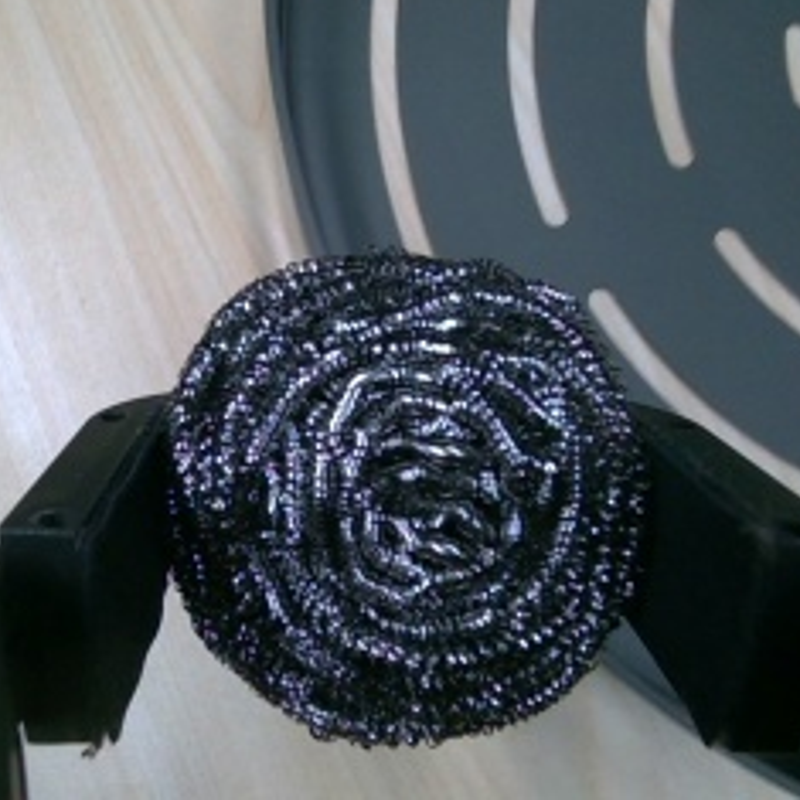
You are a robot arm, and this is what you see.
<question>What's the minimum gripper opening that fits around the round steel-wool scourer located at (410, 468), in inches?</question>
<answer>2.1 inches</answer>
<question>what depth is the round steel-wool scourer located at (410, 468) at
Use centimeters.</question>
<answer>7.9 centimeters</answer>
